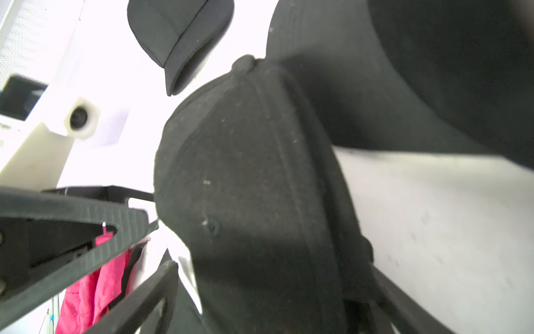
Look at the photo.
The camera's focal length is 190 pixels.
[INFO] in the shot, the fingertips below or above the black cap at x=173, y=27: Below.
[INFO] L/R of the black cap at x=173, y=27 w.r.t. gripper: Left.
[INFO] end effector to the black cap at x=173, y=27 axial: 28.4 centimetres.
